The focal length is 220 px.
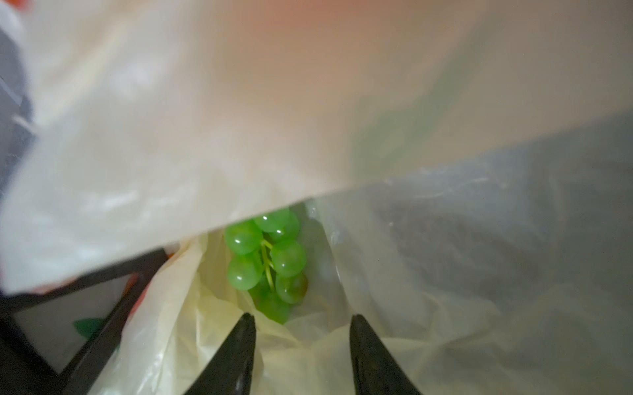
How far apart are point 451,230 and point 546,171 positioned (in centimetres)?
4.4

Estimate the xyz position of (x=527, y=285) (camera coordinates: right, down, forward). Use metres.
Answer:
(0.099, 0.036, 0.097)

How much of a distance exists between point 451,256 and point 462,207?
0.076 ft

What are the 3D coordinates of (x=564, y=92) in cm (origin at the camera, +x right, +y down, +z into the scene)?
(11.2, -4.2, 9.5)

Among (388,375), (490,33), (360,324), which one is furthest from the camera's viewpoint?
(490,33)

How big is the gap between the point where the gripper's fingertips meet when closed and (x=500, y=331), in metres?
0.091

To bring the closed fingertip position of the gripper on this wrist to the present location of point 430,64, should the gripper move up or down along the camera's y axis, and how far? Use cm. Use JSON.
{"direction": "up", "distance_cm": 11.4}

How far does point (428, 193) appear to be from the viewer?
0.364 ft

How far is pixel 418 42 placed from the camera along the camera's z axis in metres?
0.114

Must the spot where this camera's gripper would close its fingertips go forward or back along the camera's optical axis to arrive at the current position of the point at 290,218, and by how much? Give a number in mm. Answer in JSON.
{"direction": "forward", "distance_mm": 39}

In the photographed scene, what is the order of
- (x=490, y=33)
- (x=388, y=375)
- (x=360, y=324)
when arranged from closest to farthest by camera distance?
(x=388, y=375) < (x=360, y=324) < (x=490, y=33)

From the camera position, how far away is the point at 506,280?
100 millimetres

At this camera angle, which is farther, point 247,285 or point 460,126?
point 247,285

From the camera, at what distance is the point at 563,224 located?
94 mm

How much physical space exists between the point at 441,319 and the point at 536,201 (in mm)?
65

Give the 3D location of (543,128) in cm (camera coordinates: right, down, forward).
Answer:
(10.5, -2.8, 9.7)

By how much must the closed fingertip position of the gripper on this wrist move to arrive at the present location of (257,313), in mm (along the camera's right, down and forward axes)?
(-27, 17, 43)

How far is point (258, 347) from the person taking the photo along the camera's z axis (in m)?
0.124

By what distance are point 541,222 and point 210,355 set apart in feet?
0.558

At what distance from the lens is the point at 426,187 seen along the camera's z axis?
111 mm

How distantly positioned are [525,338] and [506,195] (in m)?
0.059

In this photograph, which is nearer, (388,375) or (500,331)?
(388,375)

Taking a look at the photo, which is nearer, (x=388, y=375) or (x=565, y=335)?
(x=388, y=375)

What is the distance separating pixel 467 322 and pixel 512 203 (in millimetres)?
56

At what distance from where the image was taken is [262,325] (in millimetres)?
133

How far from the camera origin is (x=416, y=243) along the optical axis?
11.2 centimetres

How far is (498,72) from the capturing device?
103 millimetres
